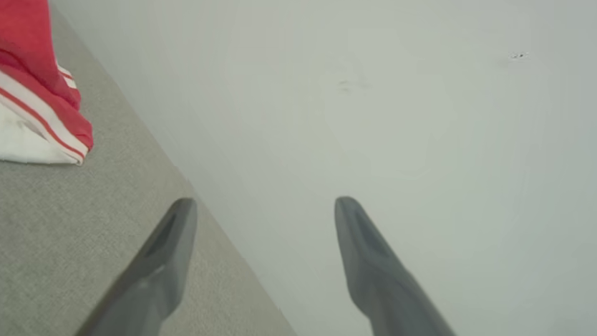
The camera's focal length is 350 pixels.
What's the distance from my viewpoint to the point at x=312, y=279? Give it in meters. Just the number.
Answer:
0.723
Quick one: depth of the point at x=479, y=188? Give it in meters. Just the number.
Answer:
0.665
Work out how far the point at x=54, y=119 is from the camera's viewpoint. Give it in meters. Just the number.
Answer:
0.244
